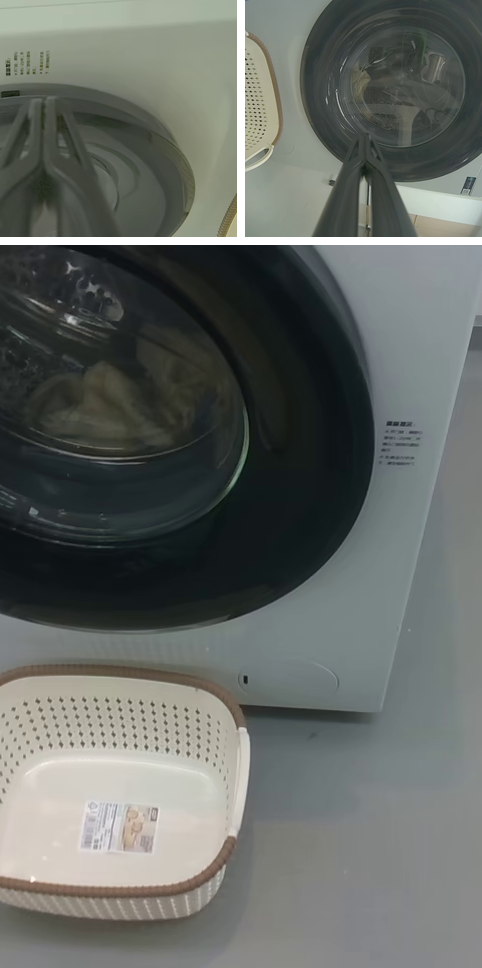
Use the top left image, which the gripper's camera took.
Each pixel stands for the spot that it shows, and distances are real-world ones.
1. Judging from the image, how far is the spot at pixel (66, 65) from the spot at pixel (88, 89)?
around 3.8 cm
2. Judging from the image, how far is the spot at pixel (125, 102) from the spot at pixel (152, 173)?
around 11.8 cm
3. Judging from the image, how far is the spot at pixel (215, 57) from the spot at pixel (0, 81)?
around 23.6 cm
4. What distance is the spot at pixel (215, 57) from the camera at?
around 43.2 cm
5. What distance separates the spot at pixel (0, 81) from the camera?
around 37.5 cm
6. What is the distance between the camera and the spot at pixel (167, 207)?
around 56.8 cm
